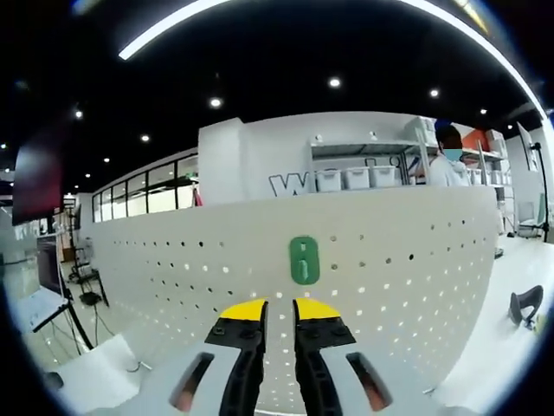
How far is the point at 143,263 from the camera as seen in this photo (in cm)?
20.0

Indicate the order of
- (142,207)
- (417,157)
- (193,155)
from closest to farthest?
(417,157) < (193,155) < (142,207)

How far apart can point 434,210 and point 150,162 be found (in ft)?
16.314

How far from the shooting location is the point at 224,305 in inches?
6.93

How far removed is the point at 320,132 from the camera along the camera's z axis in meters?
2.519

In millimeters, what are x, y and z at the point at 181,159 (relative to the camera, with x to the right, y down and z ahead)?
(-2122, -1176, 3432)

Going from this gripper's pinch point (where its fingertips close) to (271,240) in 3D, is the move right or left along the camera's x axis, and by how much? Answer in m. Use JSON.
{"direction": "left", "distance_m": 0.019}

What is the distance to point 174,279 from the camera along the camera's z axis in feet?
0.617

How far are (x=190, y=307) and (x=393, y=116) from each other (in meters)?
3.404

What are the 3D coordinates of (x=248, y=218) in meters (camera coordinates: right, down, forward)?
(-0.029, 0.004, 0.164)

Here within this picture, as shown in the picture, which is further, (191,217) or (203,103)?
(203,103)

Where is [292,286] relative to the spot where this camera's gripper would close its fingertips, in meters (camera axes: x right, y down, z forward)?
(0.000, 0.011, 0.033)

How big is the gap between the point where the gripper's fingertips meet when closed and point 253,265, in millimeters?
53

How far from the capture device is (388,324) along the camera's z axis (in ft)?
0.471

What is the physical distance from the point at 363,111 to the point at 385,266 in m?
3.094

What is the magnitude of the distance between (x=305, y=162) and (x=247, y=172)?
871 millimetres

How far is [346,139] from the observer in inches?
96.49

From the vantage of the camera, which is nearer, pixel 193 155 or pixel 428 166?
pixel 428 166

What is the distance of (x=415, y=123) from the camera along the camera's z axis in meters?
1.861

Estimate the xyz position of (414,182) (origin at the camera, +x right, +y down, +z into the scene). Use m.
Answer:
(1.770, -0.419, 1.909)

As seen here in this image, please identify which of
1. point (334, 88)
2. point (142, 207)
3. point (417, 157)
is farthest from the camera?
point (142, 207)

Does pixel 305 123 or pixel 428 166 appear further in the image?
pixel 305 123

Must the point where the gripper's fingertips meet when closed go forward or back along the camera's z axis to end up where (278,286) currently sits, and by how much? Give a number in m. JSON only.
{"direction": "forward", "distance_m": 0.035}

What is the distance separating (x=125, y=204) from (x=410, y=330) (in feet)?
19.488

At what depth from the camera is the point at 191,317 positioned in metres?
0.188

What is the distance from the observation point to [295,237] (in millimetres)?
157

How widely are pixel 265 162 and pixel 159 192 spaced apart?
2760mm
